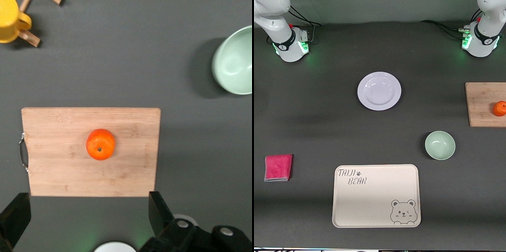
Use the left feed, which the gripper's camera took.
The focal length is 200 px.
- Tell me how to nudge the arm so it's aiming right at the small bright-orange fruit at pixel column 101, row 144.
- 0.3 in right, then 0.1 in up.
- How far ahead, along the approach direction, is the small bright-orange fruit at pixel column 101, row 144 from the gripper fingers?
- ~11.1 in.
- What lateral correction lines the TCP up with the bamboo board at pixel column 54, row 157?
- 4.5 in left.
